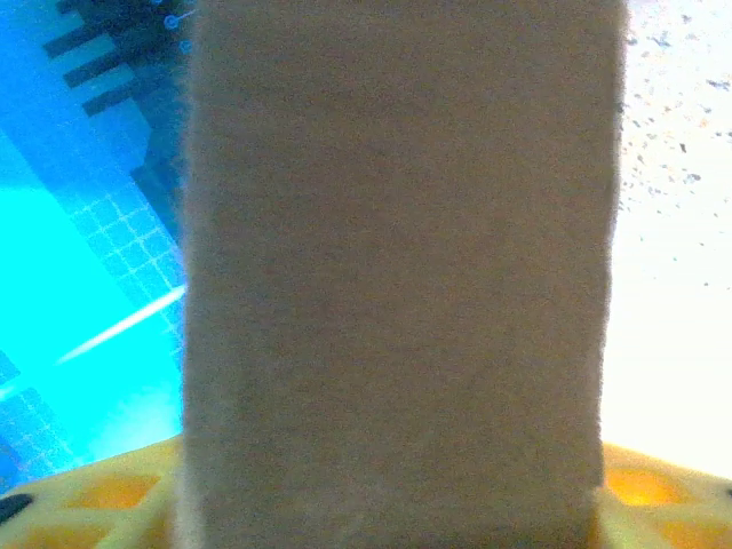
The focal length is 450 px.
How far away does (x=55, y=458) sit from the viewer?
27.79 inches

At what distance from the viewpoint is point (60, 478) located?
0.225 ft

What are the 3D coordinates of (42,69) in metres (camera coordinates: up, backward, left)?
(0.292, -0.616, 0.452)

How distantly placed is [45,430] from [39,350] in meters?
0.131

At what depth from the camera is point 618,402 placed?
0.301 metres

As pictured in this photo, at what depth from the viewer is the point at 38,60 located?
61.4cm

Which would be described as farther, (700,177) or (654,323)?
(654,323)

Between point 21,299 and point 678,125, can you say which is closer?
point 678,125

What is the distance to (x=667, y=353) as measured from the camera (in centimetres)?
22.8

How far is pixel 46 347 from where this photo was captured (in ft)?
2.227

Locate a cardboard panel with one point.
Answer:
(400,287)

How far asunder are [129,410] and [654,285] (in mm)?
764

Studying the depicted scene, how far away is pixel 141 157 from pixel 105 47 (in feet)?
0.508

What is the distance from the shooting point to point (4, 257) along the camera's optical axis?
2.118 ft

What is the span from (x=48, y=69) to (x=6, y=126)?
0.326ft

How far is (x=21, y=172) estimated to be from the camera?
632 mm

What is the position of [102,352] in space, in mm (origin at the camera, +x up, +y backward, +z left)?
(-116, -700, 418)
